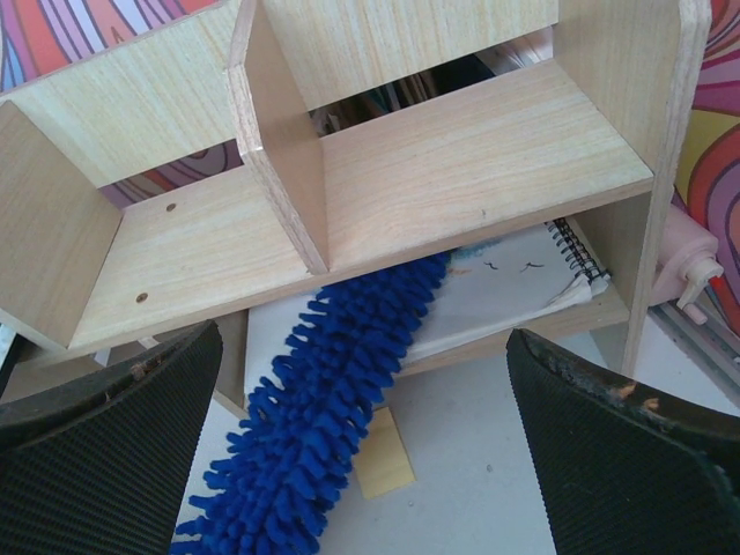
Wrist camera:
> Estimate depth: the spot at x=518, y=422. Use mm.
425 millimeters
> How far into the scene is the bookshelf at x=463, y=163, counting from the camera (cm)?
28.7 centimeters
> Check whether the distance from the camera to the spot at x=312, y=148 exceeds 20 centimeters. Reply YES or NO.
YES
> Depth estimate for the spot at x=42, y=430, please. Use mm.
68 millimeters
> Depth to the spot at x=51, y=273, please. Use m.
0.303 meters
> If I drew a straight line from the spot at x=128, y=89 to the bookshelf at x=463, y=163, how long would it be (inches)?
9.1 inches
